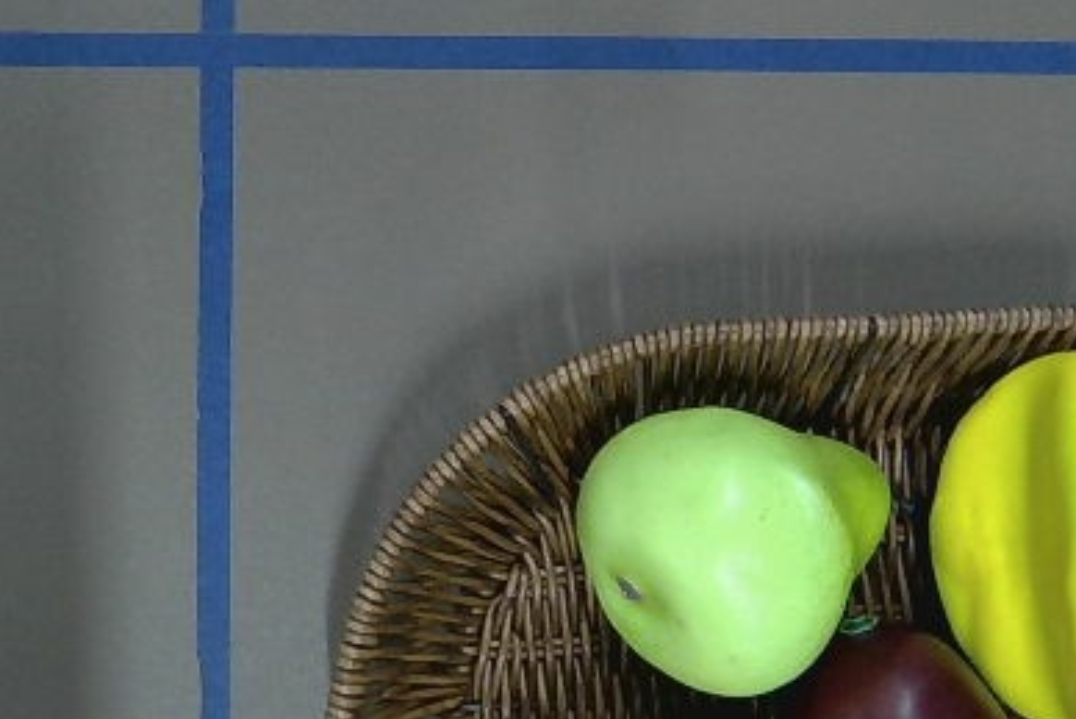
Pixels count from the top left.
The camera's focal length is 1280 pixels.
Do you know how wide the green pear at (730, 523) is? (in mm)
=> 71 mm
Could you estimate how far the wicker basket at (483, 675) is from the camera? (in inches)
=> 14.8 in
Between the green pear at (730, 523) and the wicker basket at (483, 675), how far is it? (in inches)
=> 3.8 in
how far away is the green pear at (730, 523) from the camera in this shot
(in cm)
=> 31.8 cm
